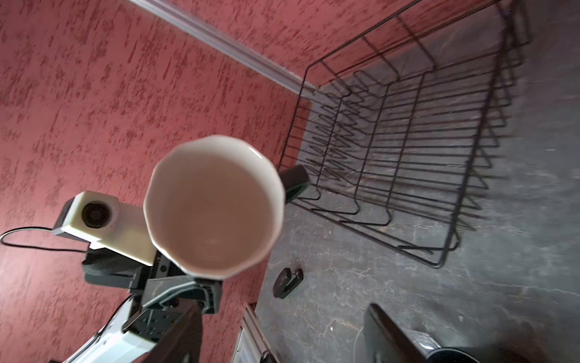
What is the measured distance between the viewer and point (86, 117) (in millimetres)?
590

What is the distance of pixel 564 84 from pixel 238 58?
70.2 cm

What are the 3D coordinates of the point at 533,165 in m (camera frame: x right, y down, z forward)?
(0.286, -0.017, 0.296)

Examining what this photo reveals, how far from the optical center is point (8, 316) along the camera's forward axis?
547mm

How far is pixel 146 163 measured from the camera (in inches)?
25.89

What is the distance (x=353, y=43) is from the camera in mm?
586

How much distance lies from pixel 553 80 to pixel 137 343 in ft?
1.974

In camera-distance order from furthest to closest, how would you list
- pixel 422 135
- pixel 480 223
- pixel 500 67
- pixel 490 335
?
pixel 422 135, pixel 500 67, pixel 480 223, pixel 490 335

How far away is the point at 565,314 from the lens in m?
0.246

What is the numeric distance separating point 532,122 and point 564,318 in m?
0.204

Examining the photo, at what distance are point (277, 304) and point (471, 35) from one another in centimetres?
69.1

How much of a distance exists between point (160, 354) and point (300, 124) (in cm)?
84.7

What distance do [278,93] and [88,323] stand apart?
83.6 centimetres

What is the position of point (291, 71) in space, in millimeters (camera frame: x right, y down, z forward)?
(4, -342, 803)

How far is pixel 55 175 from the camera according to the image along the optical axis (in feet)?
1.866

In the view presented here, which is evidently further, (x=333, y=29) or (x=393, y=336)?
(x=333, y=29)

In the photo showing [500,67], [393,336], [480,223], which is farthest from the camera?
[500,67]

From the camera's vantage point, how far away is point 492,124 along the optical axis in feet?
1.129

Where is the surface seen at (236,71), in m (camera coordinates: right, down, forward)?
(-0.172, -0.323, 0.756)

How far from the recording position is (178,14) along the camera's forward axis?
64.5 cm

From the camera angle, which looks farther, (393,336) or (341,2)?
(341,2)

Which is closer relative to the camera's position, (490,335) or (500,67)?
(490,335)

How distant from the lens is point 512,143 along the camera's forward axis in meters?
0.318
